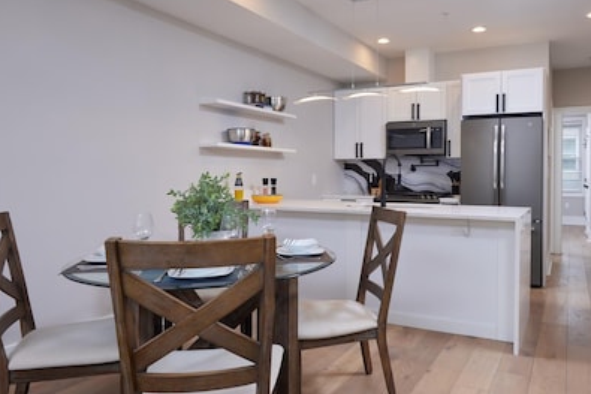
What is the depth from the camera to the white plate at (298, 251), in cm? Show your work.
Edges: (276, 251), (325, 251)
True size across the line of sight ≈ 22.5 cm
Size in pixels = 325 − 276 = 49 px
Focal length ≈ 460 px
Depth = focal length × true size / size in pixels = 460 × 22.5 / 49 = 211.2 cm
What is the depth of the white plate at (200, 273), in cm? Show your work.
Edges: (167, 274), (233, 272)
True size across the line of sight ≈ 24.6 cm
Size in pixels = √((233 − 167)² + (274 − 272)²) = 66 px
Depth = focal length × true size / size in pixels = 460 × 24.6 / 66 = 171.5 cm
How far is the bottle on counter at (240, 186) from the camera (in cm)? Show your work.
Edges: (238, 172), (239, 201)
True size across the line of sight ≈ 26.1 cm
Size in pixels = √((239 − 238)² + (201 − 172)²) = 29 px
Depth = focal length × true size / size in pixels = 460 × 26.1 / 29 = 414.0 cm
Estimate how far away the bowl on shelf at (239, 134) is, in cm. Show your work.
Edges: (223, 134), (254, 136)
True size across the line of sight ≈ 27.2 cm
Size in pixels = √((254 − 223)² + (136 − 134)²) = 31 px
Depth = focal length × true size / size in pixels = 460 × 27.2 / 31 = 403.6 cm
